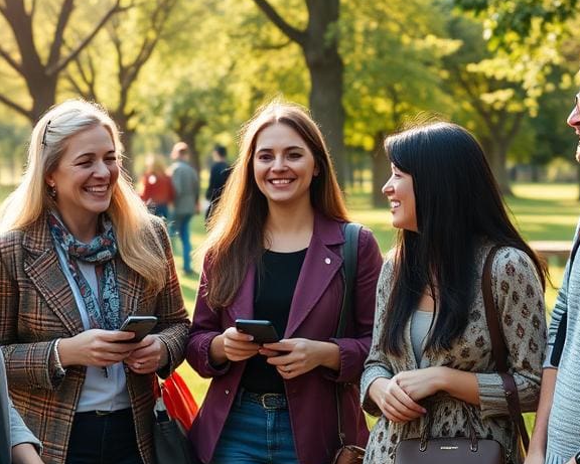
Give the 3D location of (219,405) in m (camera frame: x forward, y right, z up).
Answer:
(3.83, -0.27, -0.65)

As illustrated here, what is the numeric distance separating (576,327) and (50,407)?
6.09 feet

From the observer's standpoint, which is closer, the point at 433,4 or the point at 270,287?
the point at 270,287

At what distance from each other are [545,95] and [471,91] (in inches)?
187

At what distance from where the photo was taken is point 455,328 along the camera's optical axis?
3310 millimetres

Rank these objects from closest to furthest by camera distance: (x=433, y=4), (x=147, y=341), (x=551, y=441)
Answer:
(x=551, y=441) → (x=147, y=341) → (x=433, y=4)

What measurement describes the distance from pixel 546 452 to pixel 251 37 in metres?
32.2

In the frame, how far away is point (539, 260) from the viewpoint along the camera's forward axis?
3481mm

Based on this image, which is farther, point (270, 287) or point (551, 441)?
point (270, 287)

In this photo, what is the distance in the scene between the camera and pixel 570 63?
3704cm

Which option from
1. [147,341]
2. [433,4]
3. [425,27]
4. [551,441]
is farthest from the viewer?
[433,4]

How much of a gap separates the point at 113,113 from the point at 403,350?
1765 inches

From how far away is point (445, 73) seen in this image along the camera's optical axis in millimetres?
40751

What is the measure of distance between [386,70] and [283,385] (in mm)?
28476

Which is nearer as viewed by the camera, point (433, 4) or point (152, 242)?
point (152, 242)

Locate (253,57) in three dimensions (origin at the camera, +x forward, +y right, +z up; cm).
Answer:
(3588, -130, 615)

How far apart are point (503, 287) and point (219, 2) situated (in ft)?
125

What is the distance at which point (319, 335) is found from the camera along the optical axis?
3.84m

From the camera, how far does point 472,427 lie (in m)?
3.33

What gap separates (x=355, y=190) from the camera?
68707mm

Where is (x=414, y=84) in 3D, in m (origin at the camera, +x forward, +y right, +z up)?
(33.86, 4.11, 4.90)

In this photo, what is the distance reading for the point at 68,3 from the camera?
2807 cm

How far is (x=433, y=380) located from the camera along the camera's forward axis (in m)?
3.29
